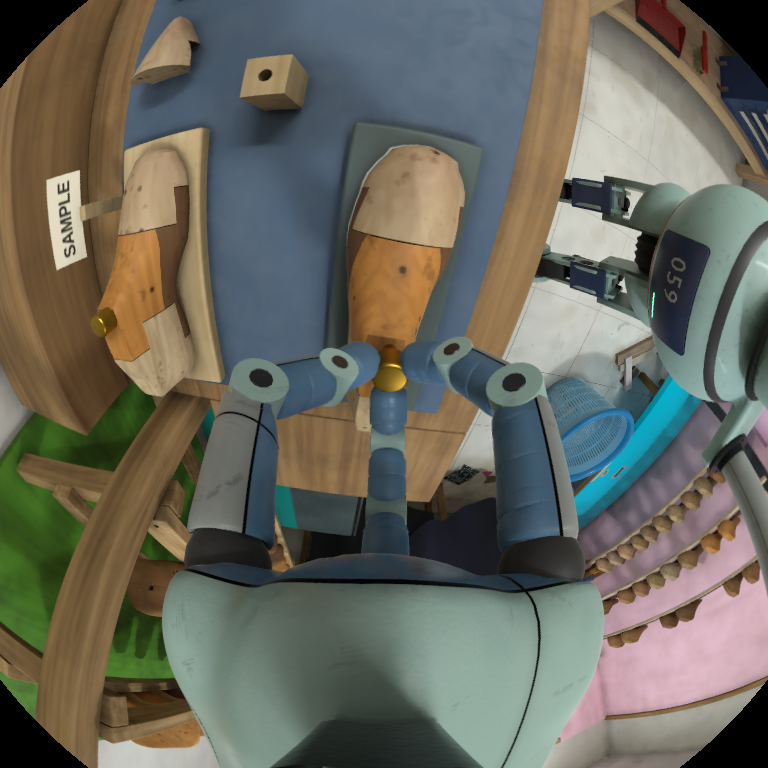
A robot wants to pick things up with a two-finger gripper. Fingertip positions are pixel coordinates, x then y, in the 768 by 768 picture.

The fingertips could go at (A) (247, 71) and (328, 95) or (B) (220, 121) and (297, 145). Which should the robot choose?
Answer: A

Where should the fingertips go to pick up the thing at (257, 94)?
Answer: [[271, 134], [291, 48]]

